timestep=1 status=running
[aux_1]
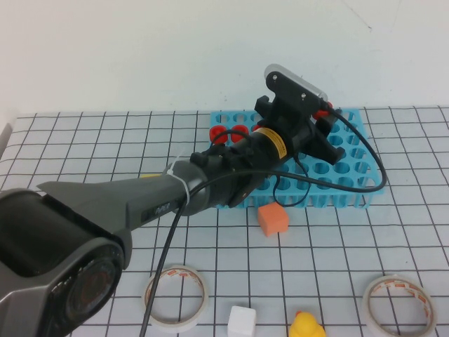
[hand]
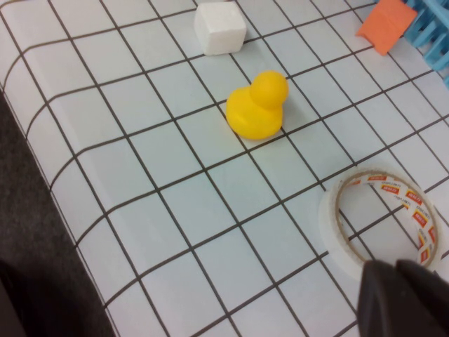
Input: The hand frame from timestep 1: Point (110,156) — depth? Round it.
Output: 31 centimeters
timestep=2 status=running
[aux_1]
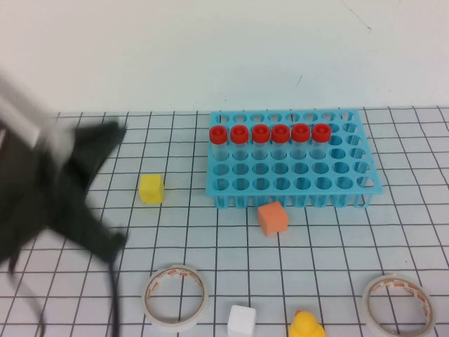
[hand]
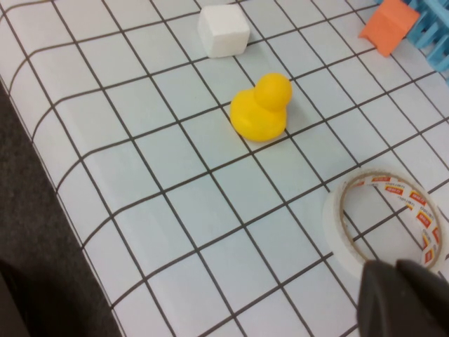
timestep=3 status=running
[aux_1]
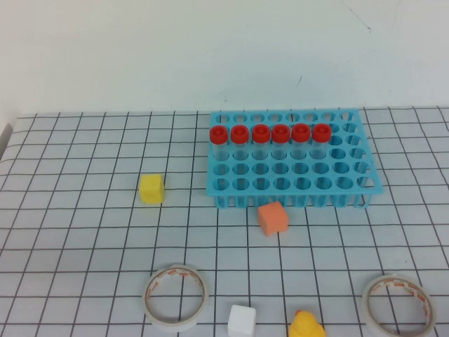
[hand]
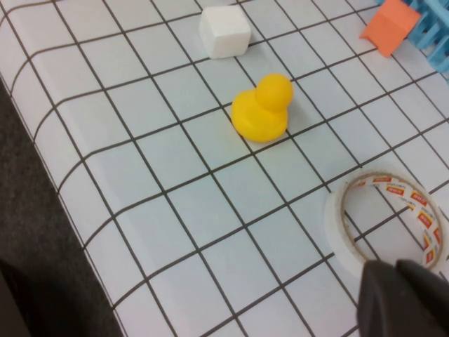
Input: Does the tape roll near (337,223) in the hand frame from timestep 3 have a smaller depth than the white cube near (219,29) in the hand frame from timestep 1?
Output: yes
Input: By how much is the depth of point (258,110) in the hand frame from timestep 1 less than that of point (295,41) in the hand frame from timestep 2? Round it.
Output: 8 centimeters
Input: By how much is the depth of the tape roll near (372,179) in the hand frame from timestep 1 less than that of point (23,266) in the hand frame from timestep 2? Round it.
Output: 72 centimeters
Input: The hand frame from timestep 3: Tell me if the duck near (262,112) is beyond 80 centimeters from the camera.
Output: no
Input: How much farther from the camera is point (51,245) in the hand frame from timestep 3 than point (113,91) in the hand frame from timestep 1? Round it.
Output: 76 centimeters
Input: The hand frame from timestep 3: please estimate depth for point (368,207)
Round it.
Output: 34 centimeters
